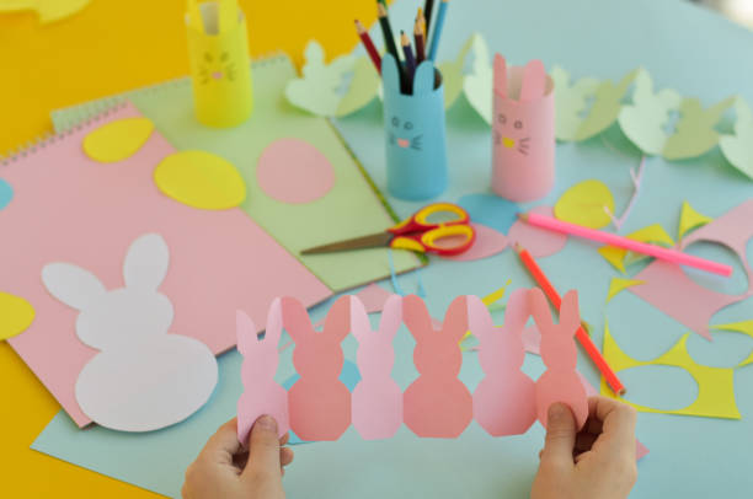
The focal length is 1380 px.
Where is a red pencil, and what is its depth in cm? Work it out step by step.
Pixel: (581, 331)
Edges: (516, 245), (623, 393)
Apparent size = √((623 - 516)² + (393 - 245)²) = 183 px
True size ≈ 13.6 cm
Distance = focal length · true size / apparent size = 1380 · 13.6 / 183 = 102.6 cm
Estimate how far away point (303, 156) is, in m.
1.21
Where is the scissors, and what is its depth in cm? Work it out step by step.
Pixel: (417, 234)
Edges: (302, 251), (471, 226)
Apparent size = √((471 - 302)² + (251 - 226)²) = 171 px
True size ≈ 13.9 cm
Distance = focal length · true size / apparent size = 1380 · 13.9 / 171 = 112.2 cm
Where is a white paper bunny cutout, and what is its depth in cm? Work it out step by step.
Pixel: (133, 344)
Edges: (81, 268), (165, 425)
Apparent size = √((165 - 81)² + (425 - 268)²) = 178 px
True size ≈ 13.3 cm
Distance = focal length · true size / apparent size = 1380 · 13.3 / 178 = 103.1 cm
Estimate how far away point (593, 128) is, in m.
1.21
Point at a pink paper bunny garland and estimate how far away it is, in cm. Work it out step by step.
Pixel: (432, 365)
Edges: (243, 375), (575, 363)
Apparent size = √((575 - 243)² + (375 - 363)²) = 332 px
True size ≈ 22.8 cm
Distance = focal length · true size / apparent size = 1380 · 22.8 / 332 = 94.8 cm
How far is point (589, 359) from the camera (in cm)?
101.5
